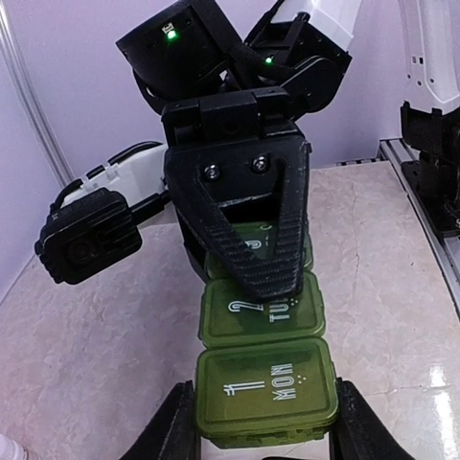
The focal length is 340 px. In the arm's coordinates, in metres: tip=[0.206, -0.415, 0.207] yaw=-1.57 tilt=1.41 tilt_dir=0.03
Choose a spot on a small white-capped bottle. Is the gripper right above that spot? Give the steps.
Small white-capped bottle: at (1, 445)
Spot straight below the gripper: (262, 397)
Offset right in the picture ≈ -0.289 m
Offset up in the picture ≈ 0.008 m, ignoring height (the point only appears below the landing spot because of the viewpoint)
Picture right, in the arm's axes = (cos(yaw), sin(yaw)) = (cos(-1.57), sin(-1.57)) = (0.001, -1.000)
Picture up, in the arm's axes = (-sin(yaw), cos(yaw)) = (1.000, 0.001)
Move = offset right · picture right + offset up · picture up = -0.289 · (0.001, -1.000) + 0.008 · (1.000, 0.001) = (0.008, 0.289) m
Target = tip + move = (0.206, -0.415) + (0.008, 0.289) = (0.214, -0.126) m
Length of the move = √(0.008² + 0.289²) = 0.289 m
Lined up (within 0.02 m)? 0.289 ≥ 0.02, so no
